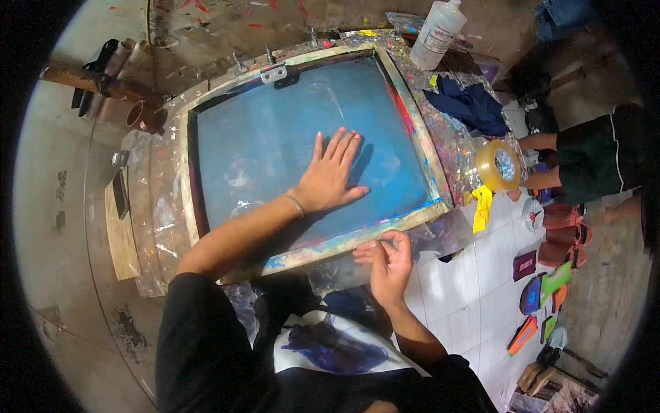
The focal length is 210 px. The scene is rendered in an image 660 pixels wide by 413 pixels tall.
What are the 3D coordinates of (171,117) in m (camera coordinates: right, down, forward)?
(-0.488, -0.259, 0.436)

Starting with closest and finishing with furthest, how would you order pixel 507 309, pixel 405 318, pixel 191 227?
pixel 405 318 < pixel 191 227 < pixel 507 309

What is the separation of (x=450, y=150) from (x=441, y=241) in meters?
0.213

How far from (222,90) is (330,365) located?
589 mm

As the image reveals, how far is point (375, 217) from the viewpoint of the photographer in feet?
1.355

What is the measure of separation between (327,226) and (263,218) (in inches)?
5.18

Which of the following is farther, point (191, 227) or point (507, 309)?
point (507, 309)

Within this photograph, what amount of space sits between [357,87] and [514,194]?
1.387m

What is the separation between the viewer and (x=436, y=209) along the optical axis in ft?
1.251

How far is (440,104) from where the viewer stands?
0.440 meters

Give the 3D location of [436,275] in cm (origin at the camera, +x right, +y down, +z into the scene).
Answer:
(57.0, 40.0, 107.8)

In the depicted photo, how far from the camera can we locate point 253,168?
41.9 cm

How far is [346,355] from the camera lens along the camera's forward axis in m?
0.239

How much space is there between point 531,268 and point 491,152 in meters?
1.537

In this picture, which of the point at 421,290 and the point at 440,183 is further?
the point at 421,290

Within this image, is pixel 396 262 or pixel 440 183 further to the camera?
pixel 440 183

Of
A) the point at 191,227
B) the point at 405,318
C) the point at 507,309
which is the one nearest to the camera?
the point at 405,318

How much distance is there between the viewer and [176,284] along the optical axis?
22.2 cm

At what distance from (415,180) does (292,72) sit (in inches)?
14.97

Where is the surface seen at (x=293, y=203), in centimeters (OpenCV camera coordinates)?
(-7.5, -0.4, 35.2)

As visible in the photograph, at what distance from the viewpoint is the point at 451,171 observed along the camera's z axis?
0.427 metres

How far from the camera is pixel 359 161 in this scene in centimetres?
42.6

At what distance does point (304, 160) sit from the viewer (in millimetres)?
424
